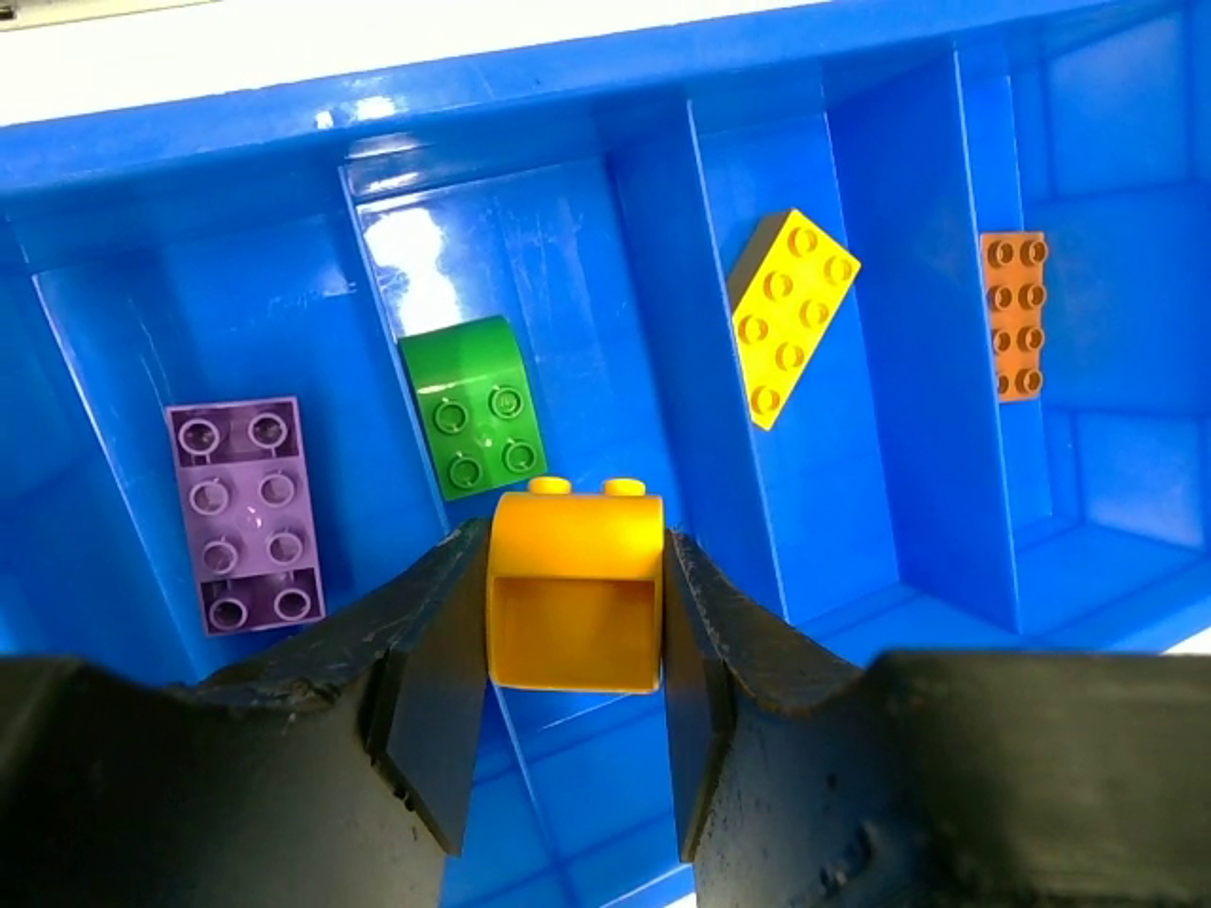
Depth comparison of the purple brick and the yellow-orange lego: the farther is the purple brick.
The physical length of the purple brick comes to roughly 6.1 centimetres.
